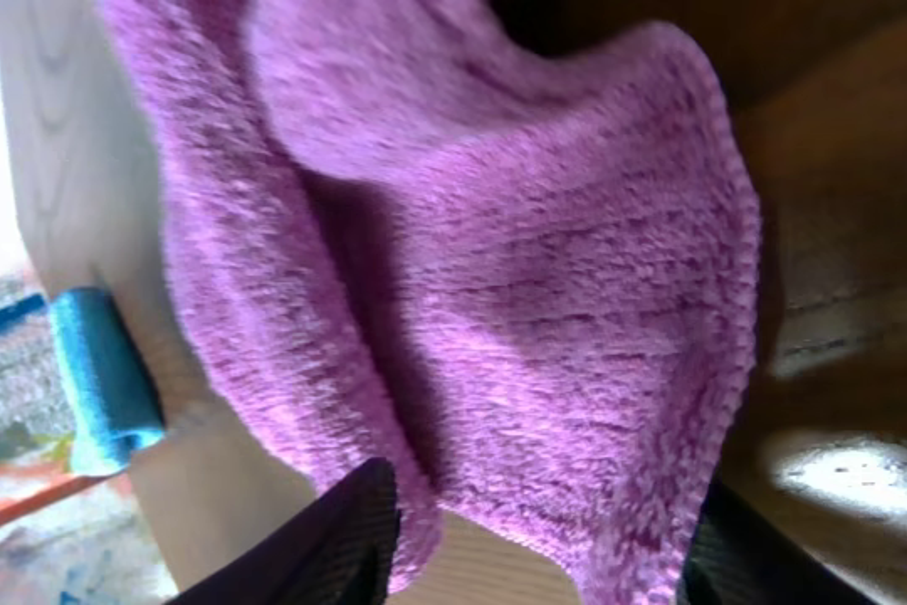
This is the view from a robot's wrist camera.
For the fingers to line up with the purple cloth at [461, 220], the hand should shift 1.4 centimetres to the left.
The blue cloth at [110, 394] lies to the gripper's left.
The approach depth from the fingertips to the purple cloth at [461, 220] is about 3.6 centimetres.
The blue cloth at [110, 394] is at a depth of 40.0 centimetres.
